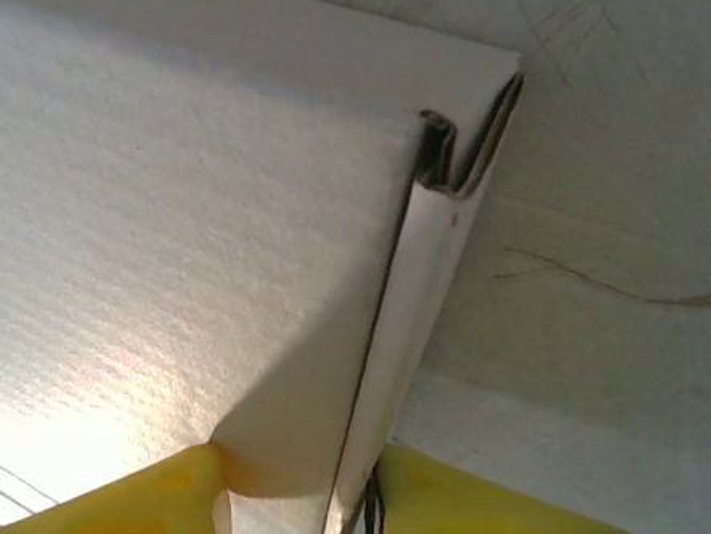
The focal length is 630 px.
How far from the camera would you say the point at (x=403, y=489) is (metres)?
0.078 m or so.
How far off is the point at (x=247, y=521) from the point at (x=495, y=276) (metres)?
That's roughly 0.057 m.
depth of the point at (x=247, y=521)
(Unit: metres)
0.104 m or so.
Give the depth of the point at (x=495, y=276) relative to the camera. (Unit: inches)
Its depth is about 3.5 in.
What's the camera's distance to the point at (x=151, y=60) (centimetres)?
6.4 cm from the camera.
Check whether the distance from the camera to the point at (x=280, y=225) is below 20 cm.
yes
